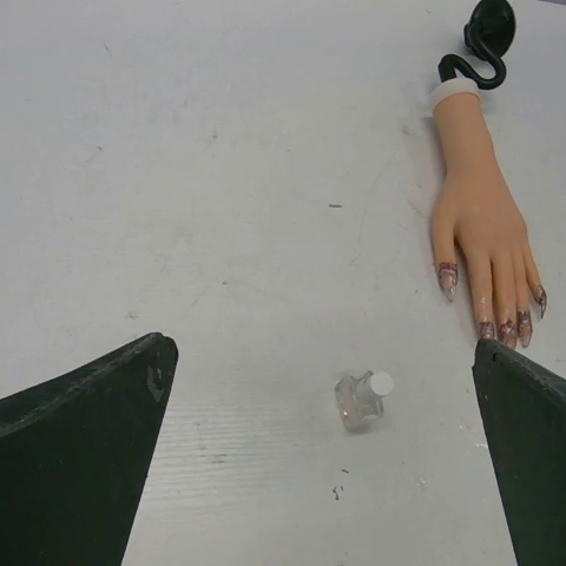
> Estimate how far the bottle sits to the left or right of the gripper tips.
Approximately 0.7 in right.
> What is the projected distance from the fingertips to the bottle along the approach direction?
3.0 in forward.
